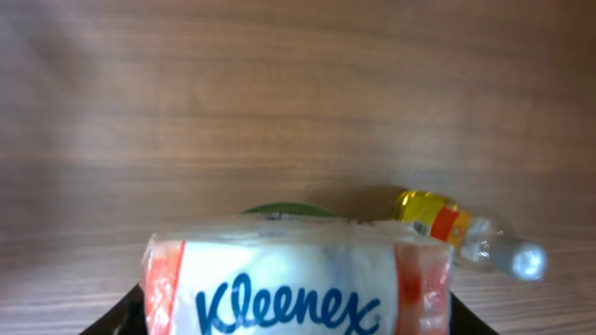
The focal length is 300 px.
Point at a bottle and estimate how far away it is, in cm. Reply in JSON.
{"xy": [479, 234], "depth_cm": 26.4}
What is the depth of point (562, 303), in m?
0.469
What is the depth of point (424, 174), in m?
0.387
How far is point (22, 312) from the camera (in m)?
0.294
